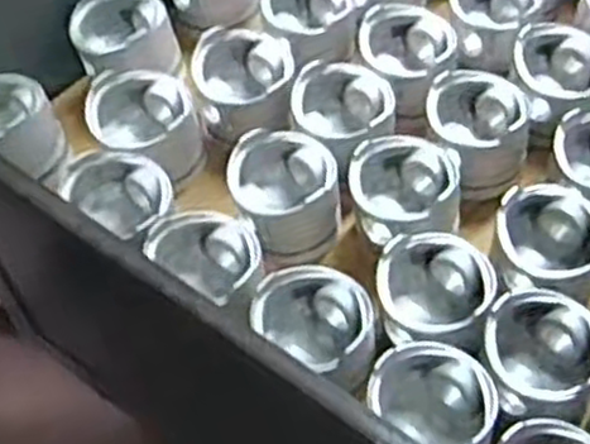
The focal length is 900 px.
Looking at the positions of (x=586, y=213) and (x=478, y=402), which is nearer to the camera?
(x=478, y=402)

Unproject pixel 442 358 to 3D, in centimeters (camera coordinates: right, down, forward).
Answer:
(12.4, 11.4, 73.7)

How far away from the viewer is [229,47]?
98.4 cm

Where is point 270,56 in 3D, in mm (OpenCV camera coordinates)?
(-24, -177, 979)

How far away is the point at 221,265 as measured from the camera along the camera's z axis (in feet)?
2.823

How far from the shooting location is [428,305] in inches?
32.90

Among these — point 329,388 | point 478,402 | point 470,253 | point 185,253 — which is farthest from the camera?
point 185,253

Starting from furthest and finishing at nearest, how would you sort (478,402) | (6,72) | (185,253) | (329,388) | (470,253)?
(6,72) → (185,253) → (470,253) → (478,402) → (329,388)

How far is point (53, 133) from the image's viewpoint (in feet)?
3.141

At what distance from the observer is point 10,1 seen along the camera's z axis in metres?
0.964

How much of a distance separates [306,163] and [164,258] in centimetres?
16.5

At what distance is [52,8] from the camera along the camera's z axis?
993 mm

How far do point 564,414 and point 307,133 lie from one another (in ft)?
1.232

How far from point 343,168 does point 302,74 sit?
0.128 m

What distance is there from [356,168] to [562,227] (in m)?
0.206

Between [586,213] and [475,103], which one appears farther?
[475,103]

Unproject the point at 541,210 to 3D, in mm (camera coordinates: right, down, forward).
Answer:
(236, -11, 841)

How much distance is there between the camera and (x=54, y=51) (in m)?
0.996

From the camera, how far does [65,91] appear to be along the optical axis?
3.298 feet

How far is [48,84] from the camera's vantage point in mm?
993

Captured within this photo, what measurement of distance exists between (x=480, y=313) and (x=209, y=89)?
388mm

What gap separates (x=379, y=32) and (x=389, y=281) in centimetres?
33.7

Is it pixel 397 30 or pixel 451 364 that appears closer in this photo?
pixel 451 364
